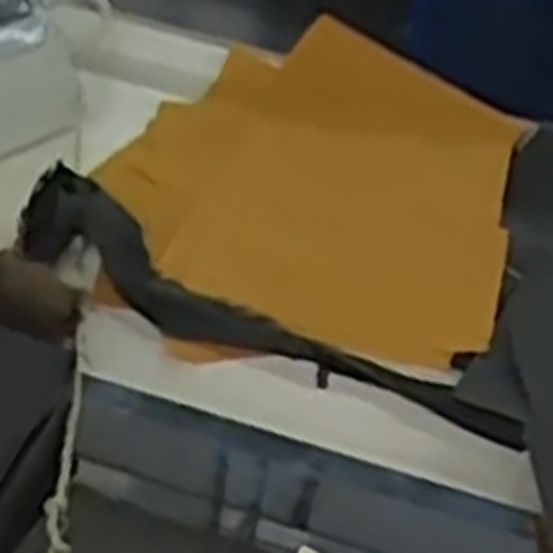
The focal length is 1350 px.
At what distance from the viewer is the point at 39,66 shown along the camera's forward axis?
721 mm

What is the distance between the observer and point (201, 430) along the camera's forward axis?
0.568 metres

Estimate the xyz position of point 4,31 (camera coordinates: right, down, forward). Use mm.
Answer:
(-134, -120, 692)

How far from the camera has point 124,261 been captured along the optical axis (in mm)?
654

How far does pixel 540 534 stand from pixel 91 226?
267 millimetres

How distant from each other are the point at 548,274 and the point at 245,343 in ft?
0.554

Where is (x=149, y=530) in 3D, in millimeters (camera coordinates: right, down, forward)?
(-51, 101, 531)

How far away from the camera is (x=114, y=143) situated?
75.8cm

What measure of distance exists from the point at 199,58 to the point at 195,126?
5.5 cm

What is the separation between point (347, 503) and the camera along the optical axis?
1.769 ft

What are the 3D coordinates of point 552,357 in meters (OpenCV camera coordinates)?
(0.140, 0.041, 0.684)

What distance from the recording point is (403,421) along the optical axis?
610mm

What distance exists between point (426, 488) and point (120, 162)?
286mm

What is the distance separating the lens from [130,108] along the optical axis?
0.778m

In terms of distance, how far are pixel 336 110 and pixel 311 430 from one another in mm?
258

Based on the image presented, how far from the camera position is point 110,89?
2.569 ft

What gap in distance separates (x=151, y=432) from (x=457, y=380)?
0.492 feet

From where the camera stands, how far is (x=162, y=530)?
0.531 m
